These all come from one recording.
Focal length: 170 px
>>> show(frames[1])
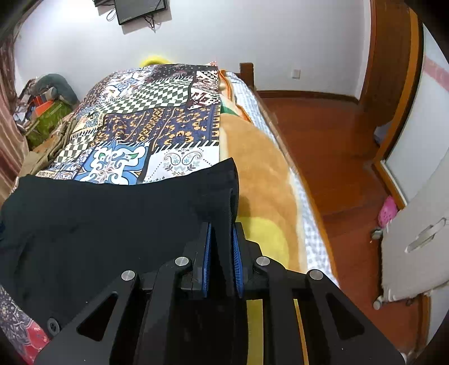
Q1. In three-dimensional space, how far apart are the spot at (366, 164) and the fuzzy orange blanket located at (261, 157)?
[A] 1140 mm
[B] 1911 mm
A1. A

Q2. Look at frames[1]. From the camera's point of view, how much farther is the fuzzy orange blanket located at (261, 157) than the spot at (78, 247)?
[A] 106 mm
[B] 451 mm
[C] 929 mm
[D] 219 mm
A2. A

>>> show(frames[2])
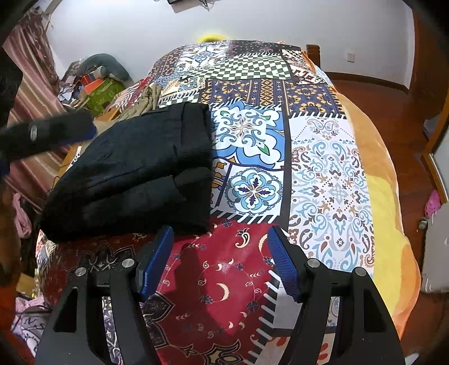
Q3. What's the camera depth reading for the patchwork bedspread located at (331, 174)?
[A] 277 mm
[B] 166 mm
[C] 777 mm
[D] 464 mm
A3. B

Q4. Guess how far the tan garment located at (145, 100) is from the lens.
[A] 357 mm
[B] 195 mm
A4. A

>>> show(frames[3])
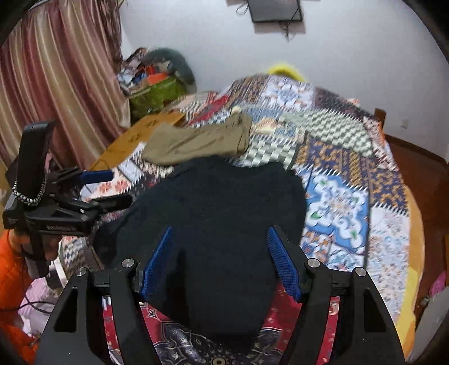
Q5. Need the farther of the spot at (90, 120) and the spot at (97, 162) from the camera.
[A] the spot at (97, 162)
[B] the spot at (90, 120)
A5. B

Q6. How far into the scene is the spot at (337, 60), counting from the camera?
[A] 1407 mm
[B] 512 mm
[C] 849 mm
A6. C

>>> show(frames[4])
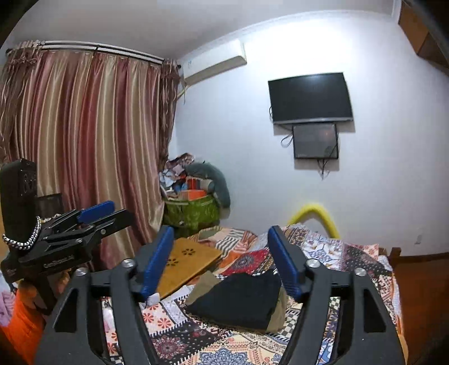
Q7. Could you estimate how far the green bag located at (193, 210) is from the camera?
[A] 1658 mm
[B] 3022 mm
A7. A

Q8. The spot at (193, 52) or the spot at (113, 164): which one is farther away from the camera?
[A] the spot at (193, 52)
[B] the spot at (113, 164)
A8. A

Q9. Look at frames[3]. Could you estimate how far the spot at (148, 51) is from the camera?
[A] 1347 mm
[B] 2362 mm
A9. A

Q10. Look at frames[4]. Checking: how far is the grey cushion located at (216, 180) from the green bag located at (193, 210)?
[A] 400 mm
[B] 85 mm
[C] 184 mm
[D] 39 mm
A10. A

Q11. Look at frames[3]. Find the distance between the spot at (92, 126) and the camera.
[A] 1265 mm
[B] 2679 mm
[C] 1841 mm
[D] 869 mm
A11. A

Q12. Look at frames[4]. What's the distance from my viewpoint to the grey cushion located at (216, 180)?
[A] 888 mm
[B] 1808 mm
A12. B

